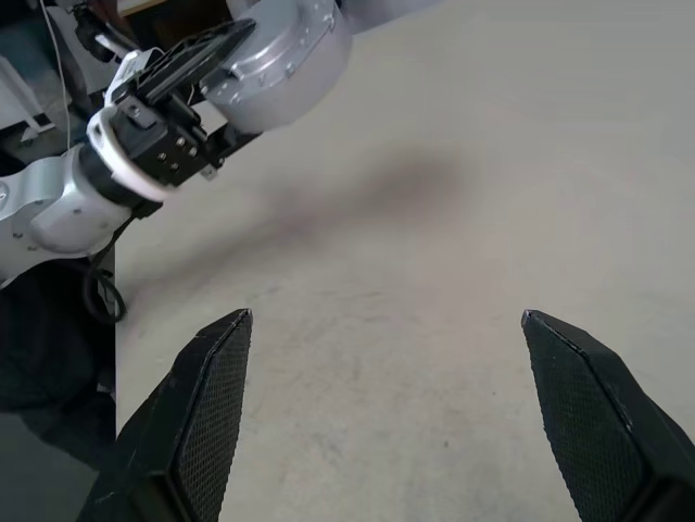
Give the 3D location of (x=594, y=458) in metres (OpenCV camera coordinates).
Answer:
(0.043, 0.034, 0.073)

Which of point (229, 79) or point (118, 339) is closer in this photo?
point (229, 79)

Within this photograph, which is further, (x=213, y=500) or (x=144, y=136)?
(x=144, y=136)

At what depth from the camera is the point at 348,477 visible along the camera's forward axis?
0.697 feet

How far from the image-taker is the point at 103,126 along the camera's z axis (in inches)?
9.57

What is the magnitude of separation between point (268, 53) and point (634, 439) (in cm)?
21.4

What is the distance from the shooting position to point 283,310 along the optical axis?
1.015 feet

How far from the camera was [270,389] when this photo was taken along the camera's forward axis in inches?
10.34

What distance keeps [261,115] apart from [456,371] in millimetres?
177

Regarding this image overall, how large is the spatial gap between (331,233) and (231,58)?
0.167m

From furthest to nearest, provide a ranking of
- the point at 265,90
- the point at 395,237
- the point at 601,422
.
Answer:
the point at 395,237 > the point at 265,90 > the point at 601,422

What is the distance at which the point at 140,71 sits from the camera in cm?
25.3

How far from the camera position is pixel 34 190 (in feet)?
0.851

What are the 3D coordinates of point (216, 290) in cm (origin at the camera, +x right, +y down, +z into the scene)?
(-10.3, 2.6, 34.8)

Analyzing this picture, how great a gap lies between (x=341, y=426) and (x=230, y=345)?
0.164 m

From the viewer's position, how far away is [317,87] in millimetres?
228

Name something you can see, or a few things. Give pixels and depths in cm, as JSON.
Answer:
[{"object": "housing", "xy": [286, 61], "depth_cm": 21.5}]

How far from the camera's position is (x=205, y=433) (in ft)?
0.236
